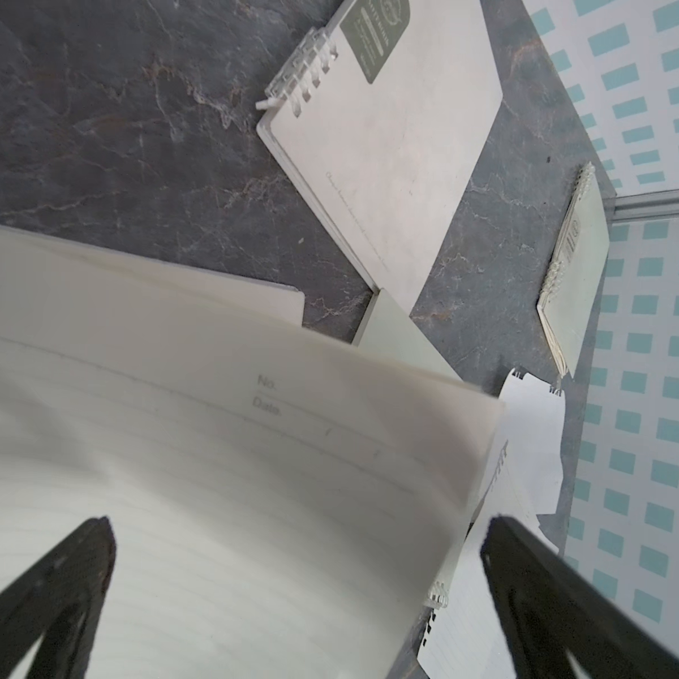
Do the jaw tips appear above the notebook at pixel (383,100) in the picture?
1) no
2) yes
1
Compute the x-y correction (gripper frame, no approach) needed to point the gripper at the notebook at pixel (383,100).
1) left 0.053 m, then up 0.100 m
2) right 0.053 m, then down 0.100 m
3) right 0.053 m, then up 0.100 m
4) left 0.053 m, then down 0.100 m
3
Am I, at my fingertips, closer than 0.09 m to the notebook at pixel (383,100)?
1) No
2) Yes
1
